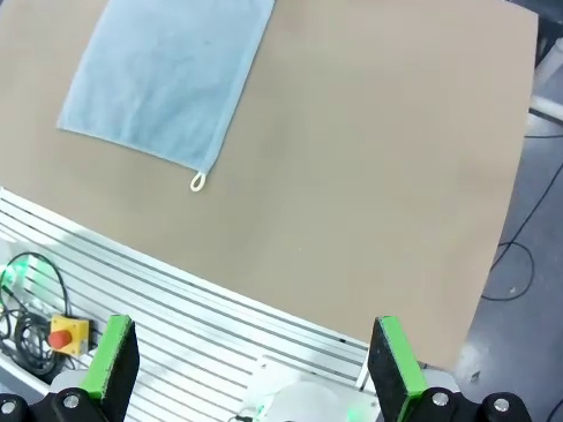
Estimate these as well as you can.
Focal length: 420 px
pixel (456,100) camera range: 58.5 centimetres
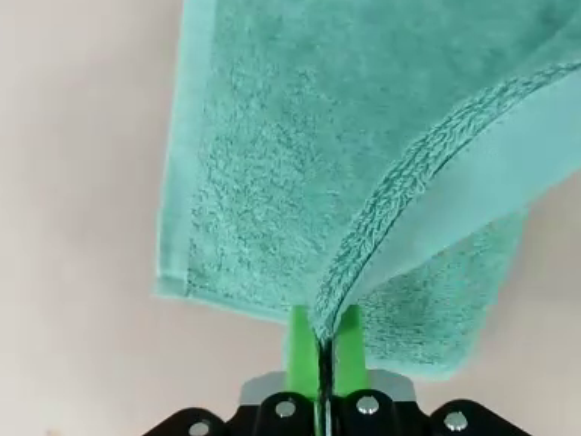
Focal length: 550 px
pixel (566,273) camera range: 24.5 centimetres
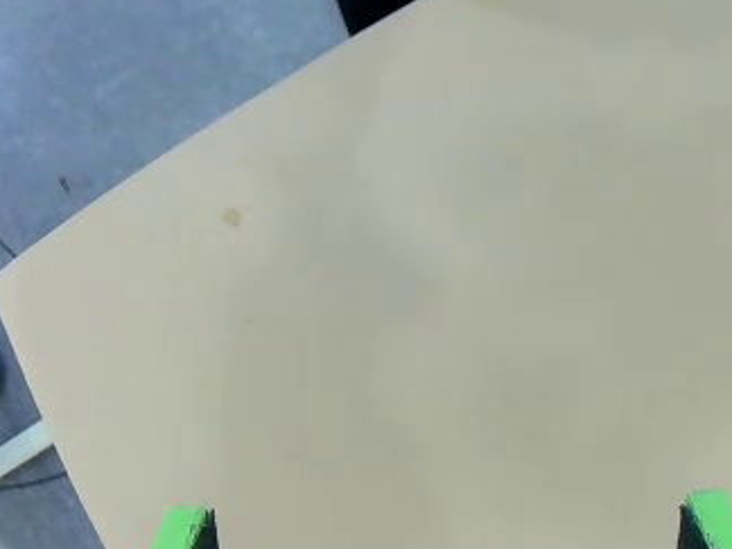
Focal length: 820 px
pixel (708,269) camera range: 68.1 centimetres
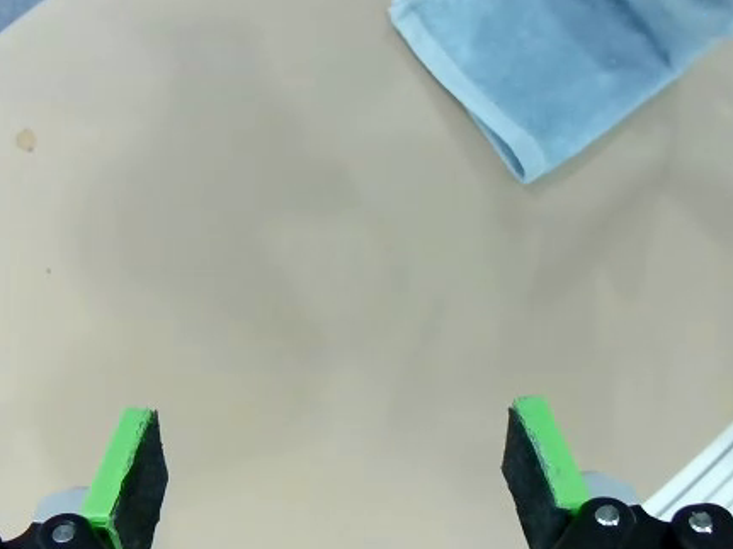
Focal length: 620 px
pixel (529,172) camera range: 43.1 centimetres
